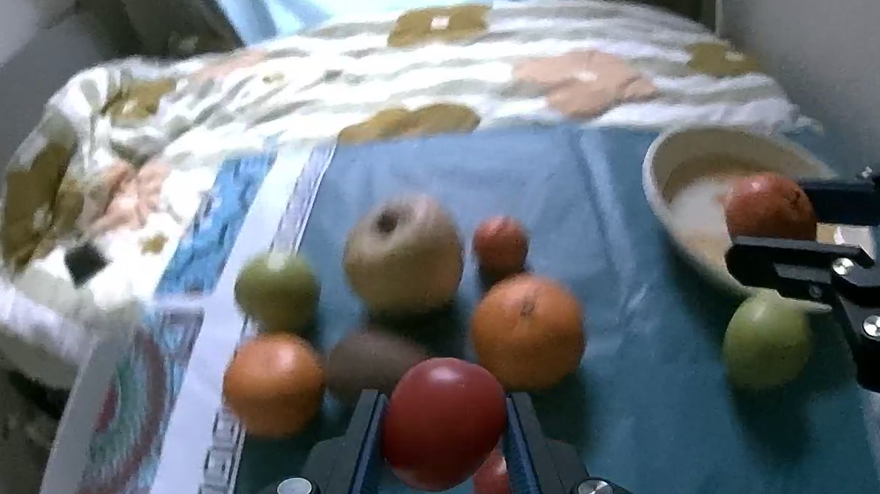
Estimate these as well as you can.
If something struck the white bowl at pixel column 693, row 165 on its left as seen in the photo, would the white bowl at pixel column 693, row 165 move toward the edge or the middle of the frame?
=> the edge
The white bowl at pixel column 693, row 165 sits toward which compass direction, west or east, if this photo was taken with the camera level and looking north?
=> east
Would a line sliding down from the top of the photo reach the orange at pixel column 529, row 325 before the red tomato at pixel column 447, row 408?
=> yes
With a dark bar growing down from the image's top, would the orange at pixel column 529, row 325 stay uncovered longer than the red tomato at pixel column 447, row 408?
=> no
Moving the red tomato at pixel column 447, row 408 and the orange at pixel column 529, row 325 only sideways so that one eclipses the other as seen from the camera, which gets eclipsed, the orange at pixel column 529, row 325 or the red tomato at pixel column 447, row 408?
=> the orange
